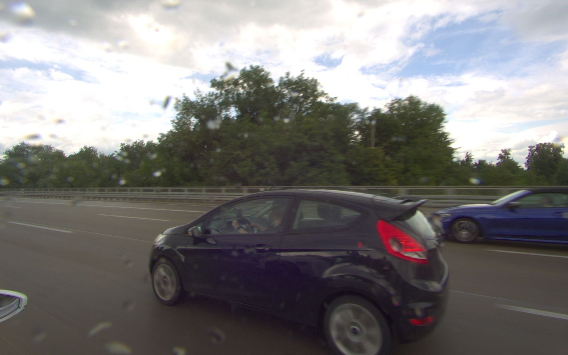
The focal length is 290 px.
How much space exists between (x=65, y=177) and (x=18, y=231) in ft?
185

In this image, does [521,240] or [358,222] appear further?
[521,240]

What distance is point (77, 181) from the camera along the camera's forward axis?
58586mm

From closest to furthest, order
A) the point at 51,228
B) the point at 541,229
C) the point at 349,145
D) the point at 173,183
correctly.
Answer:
the point at 541,229, the point at 51,228, the point at 349,145, the point at 173,183

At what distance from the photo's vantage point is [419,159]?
33.6 metres

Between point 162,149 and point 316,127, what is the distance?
21950 millimetres

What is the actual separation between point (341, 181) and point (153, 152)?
86.9 feet

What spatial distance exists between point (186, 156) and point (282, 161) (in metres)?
21.7

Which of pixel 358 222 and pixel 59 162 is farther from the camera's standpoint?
pixel 59 162

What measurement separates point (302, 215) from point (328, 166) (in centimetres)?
2096

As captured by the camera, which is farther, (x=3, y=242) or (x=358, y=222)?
(x=3, y=242)

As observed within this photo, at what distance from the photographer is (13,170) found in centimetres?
6869

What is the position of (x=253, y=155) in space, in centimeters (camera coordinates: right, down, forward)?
(-306, -258, 2867)

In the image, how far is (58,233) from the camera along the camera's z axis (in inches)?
370

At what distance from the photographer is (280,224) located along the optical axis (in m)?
2.88

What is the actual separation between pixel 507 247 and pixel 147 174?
38.8 m

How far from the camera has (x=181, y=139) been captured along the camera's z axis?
3476 cm

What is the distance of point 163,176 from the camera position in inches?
1257

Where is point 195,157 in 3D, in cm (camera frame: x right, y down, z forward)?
(-1128, -311, 3688)

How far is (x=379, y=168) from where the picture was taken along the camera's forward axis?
88.1ft

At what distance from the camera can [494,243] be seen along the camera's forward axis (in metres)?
7.09

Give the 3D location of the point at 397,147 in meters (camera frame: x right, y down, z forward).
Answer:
(15.98, -4.82, 40.99)

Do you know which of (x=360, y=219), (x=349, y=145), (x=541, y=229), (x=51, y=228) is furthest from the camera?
(x=349, y=145)
